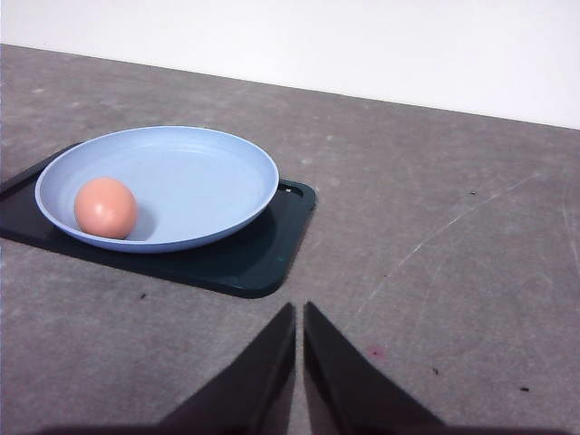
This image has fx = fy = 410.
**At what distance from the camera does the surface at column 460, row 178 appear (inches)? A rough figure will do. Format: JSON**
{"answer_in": 19}

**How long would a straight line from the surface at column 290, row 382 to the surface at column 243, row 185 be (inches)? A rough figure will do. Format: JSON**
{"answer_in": 12}

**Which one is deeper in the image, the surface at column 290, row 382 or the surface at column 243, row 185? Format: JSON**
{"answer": "surface at column 243, row 185"}

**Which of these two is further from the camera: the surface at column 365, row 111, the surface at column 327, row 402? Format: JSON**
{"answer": "surface at column 365, row 111"}

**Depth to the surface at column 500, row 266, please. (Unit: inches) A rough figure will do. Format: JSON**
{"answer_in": 13}

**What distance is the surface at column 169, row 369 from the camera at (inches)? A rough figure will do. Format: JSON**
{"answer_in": 9}

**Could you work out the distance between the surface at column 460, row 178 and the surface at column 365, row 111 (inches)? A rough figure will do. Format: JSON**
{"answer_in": 9}

